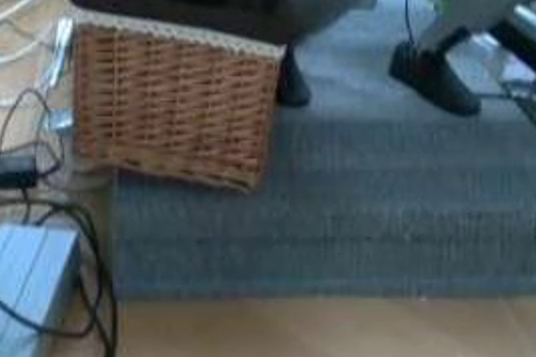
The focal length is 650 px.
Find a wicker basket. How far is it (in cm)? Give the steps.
Pixel: (173, 99)
Edge pixels: (75, 85), (271, 117)
Size in pixels = √((271 − 75)² + (117 − 85)²) = 199 px
Physical size ≈ 29.1 cm
Depth = focal length × physical size ÷ size in pixels = 650 × 29.1 ÷ 199 = 95.1 cm
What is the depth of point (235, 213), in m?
0.98
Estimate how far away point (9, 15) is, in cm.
187.8
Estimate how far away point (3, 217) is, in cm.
115.6
